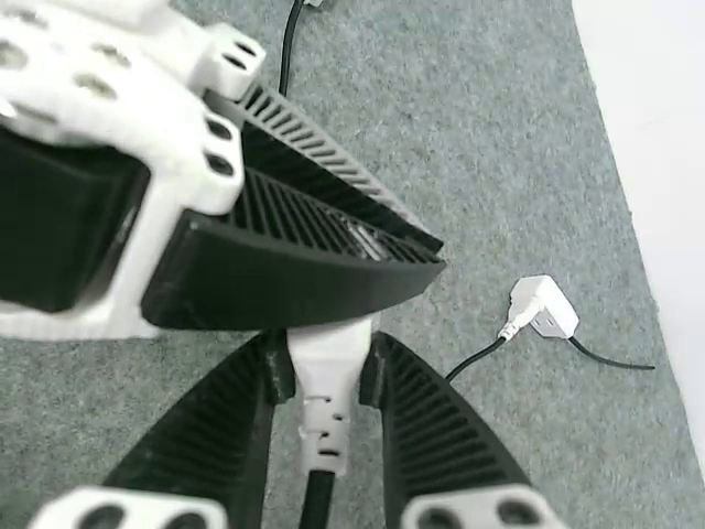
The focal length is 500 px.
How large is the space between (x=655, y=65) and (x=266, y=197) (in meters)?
0.46

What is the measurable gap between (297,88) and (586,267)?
0.919ft

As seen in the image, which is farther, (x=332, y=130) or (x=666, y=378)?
(x=666, y=378)

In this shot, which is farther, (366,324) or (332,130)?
(332,130)

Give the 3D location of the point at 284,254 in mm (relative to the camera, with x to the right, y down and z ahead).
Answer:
(-13, -2, 84)

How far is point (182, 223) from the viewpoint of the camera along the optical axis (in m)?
0.07

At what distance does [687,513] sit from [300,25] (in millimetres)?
515

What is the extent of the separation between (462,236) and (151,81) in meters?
0.31

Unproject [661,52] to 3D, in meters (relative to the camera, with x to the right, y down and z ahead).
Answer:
(0.252, -0.179, 0.420)

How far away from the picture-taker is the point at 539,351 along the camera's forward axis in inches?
15.28

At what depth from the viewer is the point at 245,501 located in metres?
0.08

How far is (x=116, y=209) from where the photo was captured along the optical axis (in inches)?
2.72

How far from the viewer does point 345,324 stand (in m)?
0.12

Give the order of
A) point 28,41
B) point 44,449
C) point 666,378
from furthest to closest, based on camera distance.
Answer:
point 666,378 → point 44,449 → point 28,41

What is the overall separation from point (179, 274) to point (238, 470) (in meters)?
0.04

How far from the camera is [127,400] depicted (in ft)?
0.84

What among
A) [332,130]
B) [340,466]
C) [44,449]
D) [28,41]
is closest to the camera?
[28,41]

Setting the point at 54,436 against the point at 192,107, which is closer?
the point at 192,107

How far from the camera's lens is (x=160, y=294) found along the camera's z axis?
75mm

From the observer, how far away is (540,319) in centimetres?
37.1

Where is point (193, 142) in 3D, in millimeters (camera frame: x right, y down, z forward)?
(-25, -18, 74)

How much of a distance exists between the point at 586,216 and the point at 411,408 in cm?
38.8

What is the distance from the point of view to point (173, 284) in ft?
0.25
